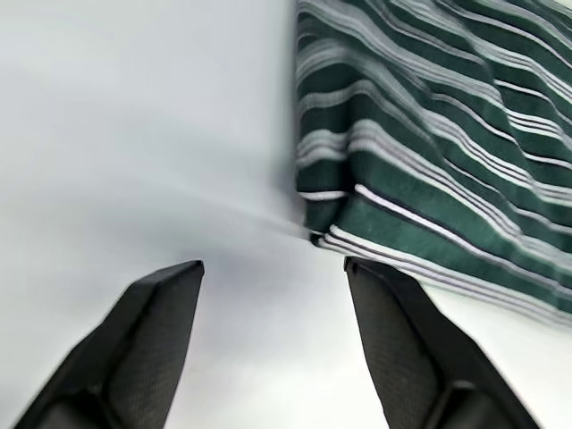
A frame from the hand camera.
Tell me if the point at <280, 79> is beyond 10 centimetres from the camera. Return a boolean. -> true
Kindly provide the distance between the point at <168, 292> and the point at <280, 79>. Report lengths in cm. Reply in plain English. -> Looks like 12.3 centimetres.
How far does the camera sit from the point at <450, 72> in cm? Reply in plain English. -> 17.4 centimetres, roughly.
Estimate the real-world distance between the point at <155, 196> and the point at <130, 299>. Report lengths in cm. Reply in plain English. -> Around 6.4 centimetres.
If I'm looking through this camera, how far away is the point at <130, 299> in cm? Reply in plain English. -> 6.7 centimetres.
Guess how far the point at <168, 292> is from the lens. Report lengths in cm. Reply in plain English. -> 7.4 centimetres or so.
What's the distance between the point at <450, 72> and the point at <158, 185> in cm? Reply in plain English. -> Straight line: 19.0 centimetres.
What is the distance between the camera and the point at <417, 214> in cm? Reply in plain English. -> Looks like 13.3 centimetres.
